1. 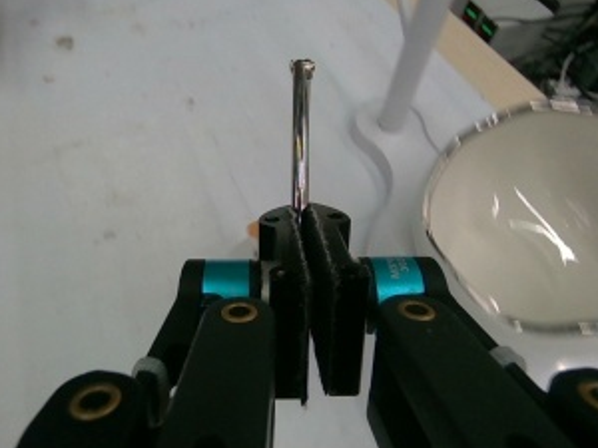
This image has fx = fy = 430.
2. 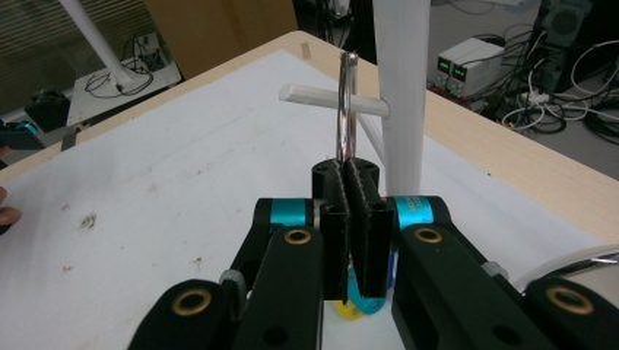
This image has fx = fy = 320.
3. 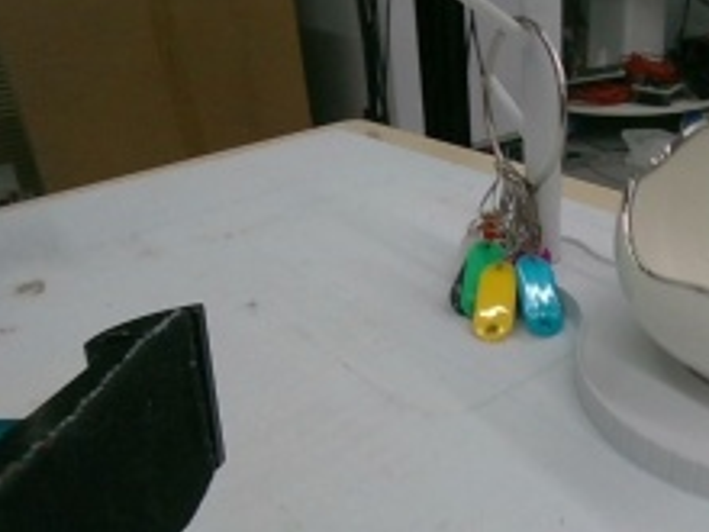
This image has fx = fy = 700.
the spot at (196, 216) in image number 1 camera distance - 30.5 centimetres
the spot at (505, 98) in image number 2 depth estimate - 127.5 centimetres
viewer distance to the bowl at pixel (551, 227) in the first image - 28.3 centimetres
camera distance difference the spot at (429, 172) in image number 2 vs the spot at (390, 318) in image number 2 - 6.7 centimetres
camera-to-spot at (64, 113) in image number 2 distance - 179.9 centimetres
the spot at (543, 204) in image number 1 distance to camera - 28.4 centimetres
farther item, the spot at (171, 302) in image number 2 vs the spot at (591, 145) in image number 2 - the spot at (591, 145) in image number 2
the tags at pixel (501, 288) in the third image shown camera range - 35.5 centimetres
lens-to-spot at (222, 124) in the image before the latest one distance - 41.0 centimetres
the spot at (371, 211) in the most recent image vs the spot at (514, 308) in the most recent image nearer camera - the spot at (514, 308) in the most recent image
